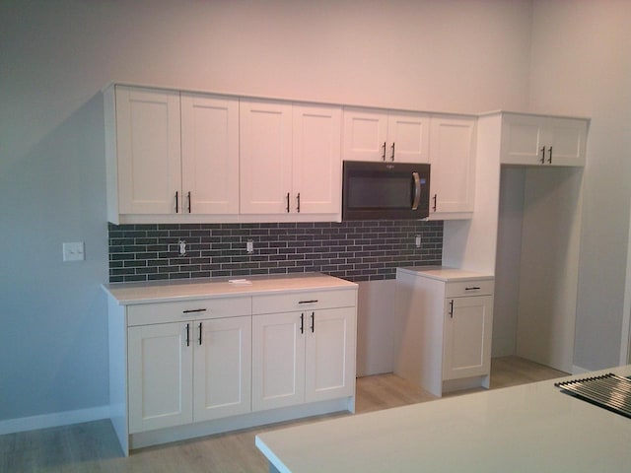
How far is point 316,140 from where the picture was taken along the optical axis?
3.49m

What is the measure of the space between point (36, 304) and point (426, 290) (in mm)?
2657

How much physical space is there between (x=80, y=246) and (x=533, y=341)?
3.78 m

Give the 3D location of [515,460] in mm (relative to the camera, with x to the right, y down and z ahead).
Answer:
(494, 555, 1290)

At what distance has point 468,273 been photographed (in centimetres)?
400

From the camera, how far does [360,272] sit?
13.6 ft

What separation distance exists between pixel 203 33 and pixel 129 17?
46 cm

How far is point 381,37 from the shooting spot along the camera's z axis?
4031 mm

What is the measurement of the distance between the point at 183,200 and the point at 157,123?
471 millimetres

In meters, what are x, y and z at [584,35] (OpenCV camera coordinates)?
(2.14, -1.60, 4.16)

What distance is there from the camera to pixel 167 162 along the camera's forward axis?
308 cm

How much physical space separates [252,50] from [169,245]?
1.46 metres

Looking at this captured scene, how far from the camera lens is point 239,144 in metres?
3.25

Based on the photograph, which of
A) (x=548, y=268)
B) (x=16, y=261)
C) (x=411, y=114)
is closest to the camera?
(x=16, y=261)

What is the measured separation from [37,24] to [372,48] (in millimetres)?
2283

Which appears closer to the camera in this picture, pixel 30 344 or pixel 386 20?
pixel 30 344

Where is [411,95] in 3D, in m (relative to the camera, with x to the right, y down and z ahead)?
(0.77, -1.14, 4.18)

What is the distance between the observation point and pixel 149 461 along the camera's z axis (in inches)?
113

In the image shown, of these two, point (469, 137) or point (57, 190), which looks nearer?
point (57, 190)

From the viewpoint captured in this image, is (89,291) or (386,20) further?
(386,20)

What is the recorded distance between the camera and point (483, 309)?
12.9ft

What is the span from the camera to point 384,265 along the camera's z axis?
423 cm

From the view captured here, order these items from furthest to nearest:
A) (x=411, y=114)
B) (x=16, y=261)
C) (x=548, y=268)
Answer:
(x=548, y=268)
(x=411, y=114)
(x=16, y=261)
